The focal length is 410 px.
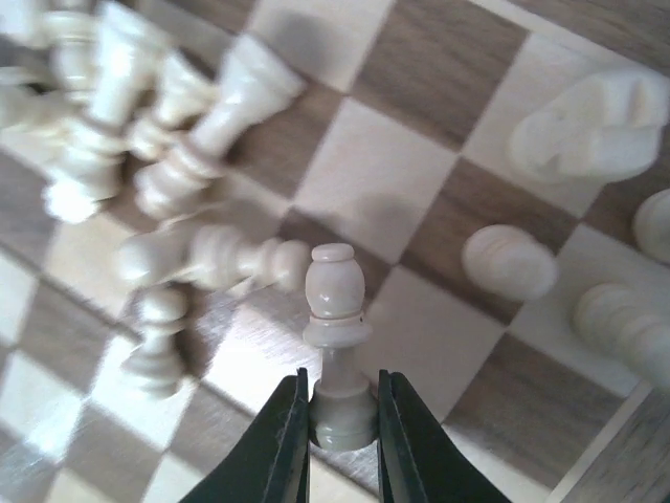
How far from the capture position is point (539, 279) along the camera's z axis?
0.070m

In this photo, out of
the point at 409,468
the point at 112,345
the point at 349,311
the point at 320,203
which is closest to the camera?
the point at 409,468

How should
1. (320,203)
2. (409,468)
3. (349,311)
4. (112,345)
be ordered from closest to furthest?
1. (409,468)
2. (349,311)
3. (320,203)
4. (112,345)

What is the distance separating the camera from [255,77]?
3.40 inches

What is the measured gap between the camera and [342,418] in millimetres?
84

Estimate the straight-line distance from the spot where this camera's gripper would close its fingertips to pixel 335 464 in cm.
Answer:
3.1

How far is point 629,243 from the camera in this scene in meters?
0.089

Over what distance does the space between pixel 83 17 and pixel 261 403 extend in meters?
0.109

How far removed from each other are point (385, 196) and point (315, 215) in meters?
0.018

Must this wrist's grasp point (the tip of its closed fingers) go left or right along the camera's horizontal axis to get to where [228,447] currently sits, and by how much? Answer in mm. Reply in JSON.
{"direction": "left", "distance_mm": 33}

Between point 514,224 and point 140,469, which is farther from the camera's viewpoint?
point 140,469

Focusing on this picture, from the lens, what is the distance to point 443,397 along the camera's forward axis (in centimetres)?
10.3

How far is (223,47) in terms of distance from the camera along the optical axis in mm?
104

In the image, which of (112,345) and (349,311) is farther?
(112,345)

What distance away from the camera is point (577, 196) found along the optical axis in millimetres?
90

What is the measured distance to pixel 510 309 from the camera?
9.7cm

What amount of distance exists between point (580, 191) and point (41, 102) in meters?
0.129

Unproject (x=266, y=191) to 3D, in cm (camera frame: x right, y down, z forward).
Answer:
(-1.7, -1.6, 10.6)

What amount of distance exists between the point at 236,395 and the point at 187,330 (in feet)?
0.076

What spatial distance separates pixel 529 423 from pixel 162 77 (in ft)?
0.396

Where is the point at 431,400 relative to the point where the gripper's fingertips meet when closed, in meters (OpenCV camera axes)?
(0.023, 0.004, 0.008)

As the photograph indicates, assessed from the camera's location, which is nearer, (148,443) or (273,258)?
(273,258)

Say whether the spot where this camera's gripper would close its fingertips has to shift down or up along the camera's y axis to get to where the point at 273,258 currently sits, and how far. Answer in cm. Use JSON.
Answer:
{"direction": "up", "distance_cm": 3.2}

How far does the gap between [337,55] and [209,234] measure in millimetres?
53

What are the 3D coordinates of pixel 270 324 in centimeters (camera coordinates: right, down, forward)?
(-1.6, 1.9, 11.1)

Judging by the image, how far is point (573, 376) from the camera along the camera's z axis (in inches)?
3.76

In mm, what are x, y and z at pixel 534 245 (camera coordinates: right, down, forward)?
(36, -1, 72)
